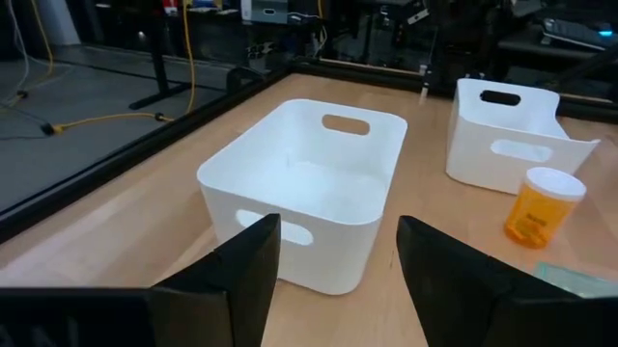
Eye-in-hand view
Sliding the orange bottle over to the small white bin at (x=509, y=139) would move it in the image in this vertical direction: up.
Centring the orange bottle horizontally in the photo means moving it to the left.
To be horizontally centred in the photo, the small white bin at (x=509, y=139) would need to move left.
